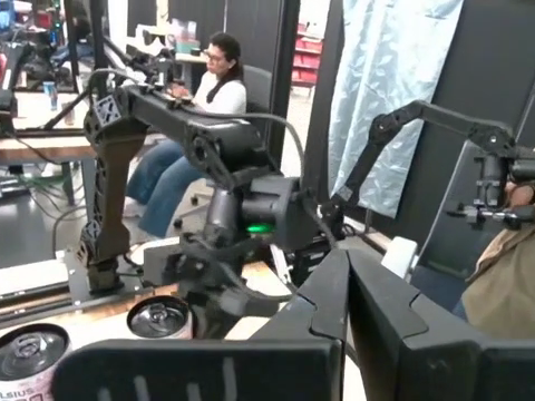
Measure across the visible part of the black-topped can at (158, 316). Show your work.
True size ~ 5.9 cm
Opposite edges: (127, 316), (192, 317)
Size in pixels = sqrt((192 - 127)**2 + (317 - 316)**2) = 65 px
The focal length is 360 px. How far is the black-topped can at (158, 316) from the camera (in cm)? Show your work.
Depth = focal length * true size / size in pixels = 360 * 5.9 / 65 = 32.7 cm
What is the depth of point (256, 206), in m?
0.382
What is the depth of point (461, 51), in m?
1.997
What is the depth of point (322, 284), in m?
0.079
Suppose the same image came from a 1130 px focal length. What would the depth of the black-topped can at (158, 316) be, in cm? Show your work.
Depth = focal length * true size / size in pixels = 1130 * 5.9 / 65 = 102.6 cm
